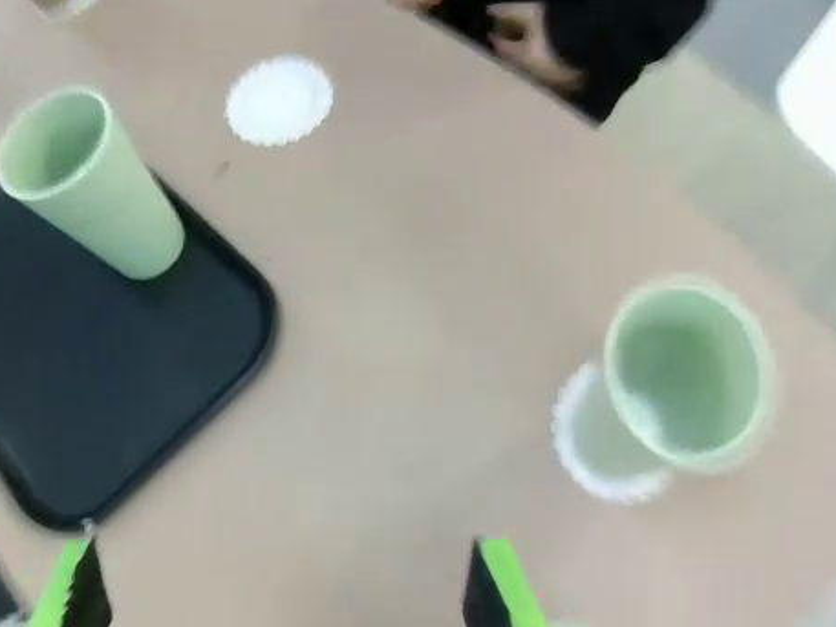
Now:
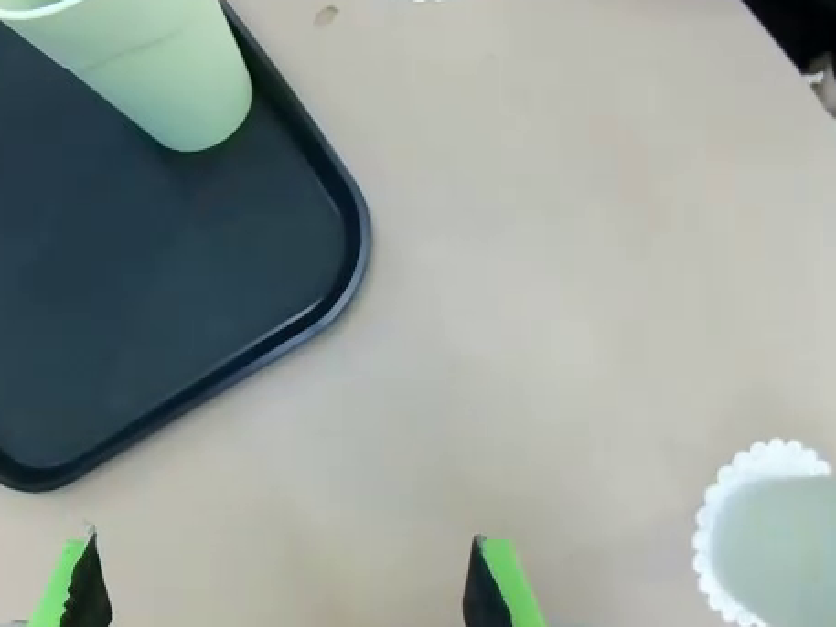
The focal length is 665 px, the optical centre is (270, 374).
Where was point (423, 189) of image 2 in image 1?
[307, 269]
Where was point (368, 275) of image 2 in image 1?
[282, 334]
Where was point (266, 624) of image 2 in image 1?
[262, 586]
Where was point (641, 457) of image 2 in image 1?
[496, 403]
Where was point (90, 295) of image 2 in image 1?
[97, 389]
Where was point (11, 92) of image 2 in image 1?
[13, 262]
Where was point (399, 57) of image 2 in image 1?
[276, 187]
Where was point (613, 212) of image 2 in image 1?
[437, 250]
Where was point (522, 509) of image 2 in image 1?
[420, 458]
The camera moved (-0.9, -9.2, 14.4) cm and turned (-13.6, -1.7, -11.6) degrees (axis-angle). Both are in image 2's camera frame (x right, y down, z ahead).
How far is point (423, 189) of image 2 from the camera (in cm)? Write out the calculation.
Same point in image 1: (307, 269)
Lens distortion: too large to triangulate
Depth by eye ≈ 32.6 cm
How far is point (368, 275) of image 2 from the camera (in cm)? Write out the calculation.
Same point in image 1: (282, 334)
Lens distortion: small
Without the rotation = (282, 334) rotated by (13.6, 1.7, 11.6) degrees = (327, 177)
Shift in y = 177 - 275 = -98 px
Pixels from centre = 177 - 374 = -197 px
Depth = (focal length · move down - pixels from centre · move ahead) / shift = (665 · (-9.2) - (-197) · 14.4) / (-98) = (-6118 - (-2836.8)) / (-98) = -3281.2 / (-98) = 33.5 cm
